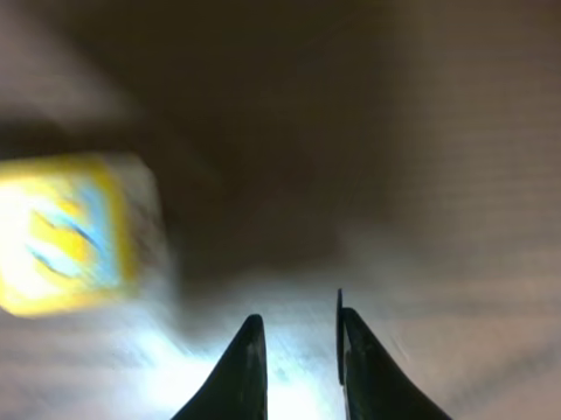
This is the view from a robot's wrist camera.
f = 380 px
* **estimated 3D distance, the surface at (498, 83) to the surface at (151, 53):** 4 in
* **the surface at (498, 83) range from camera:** 5 in
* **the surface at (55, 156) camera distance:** 4 in
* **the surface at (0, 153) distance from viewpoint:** 4 in
